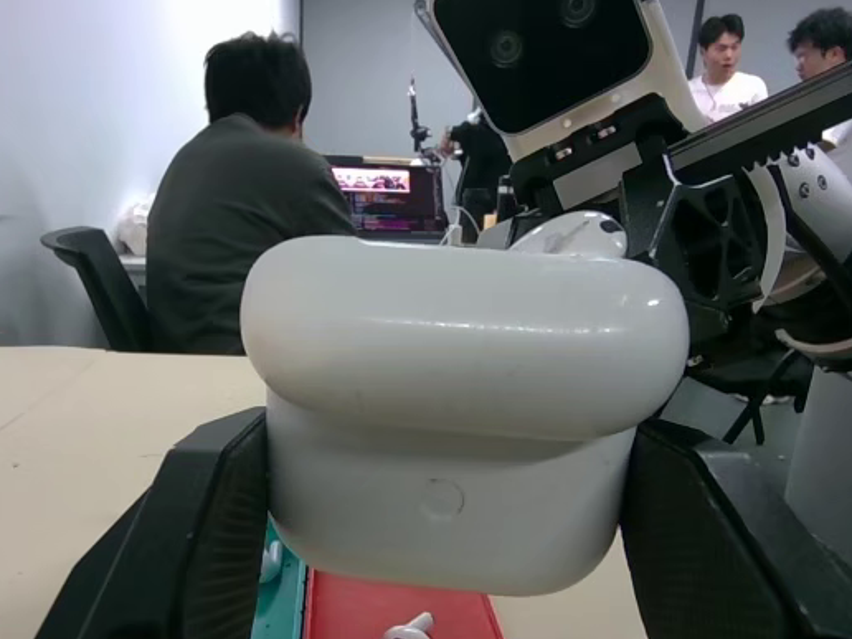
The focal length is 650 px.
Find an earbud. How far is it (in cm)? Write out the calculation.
Position in the image: (403, 638)
Edge pixels: (387, 631), (428, 631)
Span in the image = 428 − 387 = 41 px
Actual span ≈ 1.5 cm
Distance = focal length × actual span ÷ span in the image = 650 × 1.5 ÷ 41 = 23.8 cm
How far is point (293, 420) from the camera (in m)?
0.09
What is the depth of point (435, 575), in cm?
9.2
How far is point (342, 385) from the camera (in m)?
0.08
